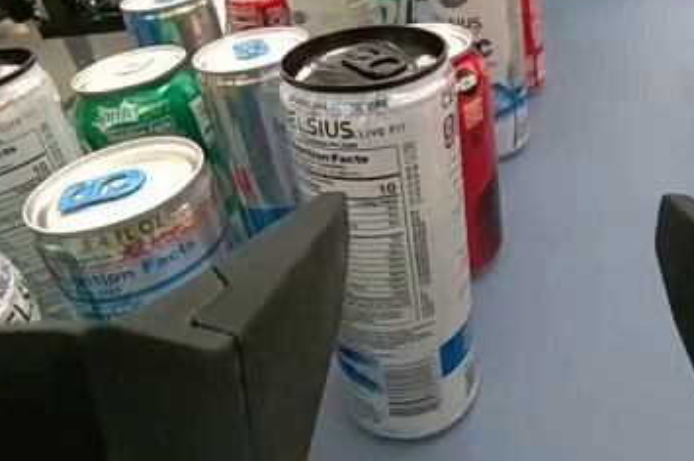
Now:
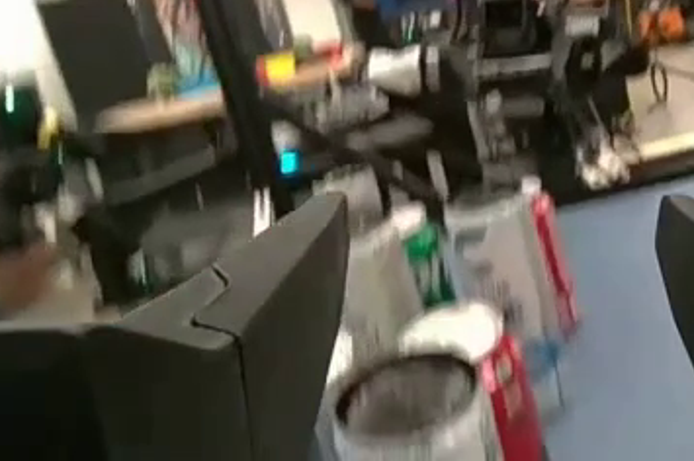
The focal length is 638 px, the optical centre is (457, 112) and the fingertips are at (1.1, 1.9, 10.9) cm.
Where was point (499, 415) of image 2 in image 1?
[458, 123]
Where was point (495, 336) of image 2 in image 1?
[462, 48]
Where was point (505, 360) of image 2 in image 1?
[470, 70]
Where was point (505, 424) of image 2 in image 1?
[463, 131]
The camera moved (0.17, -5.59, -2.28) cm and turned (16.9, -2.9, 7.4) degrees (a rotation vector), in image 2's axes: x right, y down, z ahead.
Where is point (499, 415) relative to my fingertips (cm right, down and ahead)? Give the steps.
Same point in image 1: (458, 123)
Lens distortion: small
With the camera's turn undone = (458, 123) rotated by (-16.9, 2.9, -7.4) degrees = (505, 315)
Disparity in y = 315 - 415 = -100 px
Pixels from centre = 315 - 112 = 203 px
Depth = (focal length × move down - pixels from centre × move ahead) / disparity = (638 × (-5.59) - 203 × (-2.28)) / (-100) = (-3566.42 - (-462.84)) / (-100) = -3103.58 / (-100) = 31.0 cm
Right of the camera = (x - centre x) × depth / focal length = (499 - 457) × 31.0 / 638 = 2.0 cm
Down from the camera = (y - centre y) × depth / focal length = (415 - 112) × 31.0 / 638 = 14.7 cm
Offset = (right, down, depth) - fingertips = (2.0, 14.7, 31.0) - (1.1, 1.9, 10.9) = (0.9, 12.8, 20.1) cm
Would the fingertips close on that exact spot? no
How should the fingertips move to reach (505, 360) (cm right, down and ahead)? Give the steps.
Same point in image 1: (470, 70)
Lens distortion: small
With the camera's turn undone = (470, 70) rotated by (-16.9, 2.9, -7.4) degrees = (510, 257)
Disparity in y = 257 - 360 = -103 px
Pixels from centre = 257 - 112 = 145 px
Depth = (focal length × move down - pixels from centre × move ahead) / disparity = (638 × (-5.59) - 145 × (-2.28)) / (-103) = (-3566.42 - (-330.6)) / (-103) = -3235.82 / (-103) = 31.4 cm
Right of the camera = (x - centre x) × depth / focal length = (505 - 457) × 31.4 / 638 = 2.4 cm
Down from the camera = (y - centre y) × depth / focal length = (360 - 112) × 31.4 / 638 = 12.2 cm
Offset = (right, down, depth) - fingertips = (2.4, 12.2, 31.4) - (1.1, 1.9, 10.9) = (1.3, 10.3, 20.5) cm
Would the fingertips close on that exact spot? no
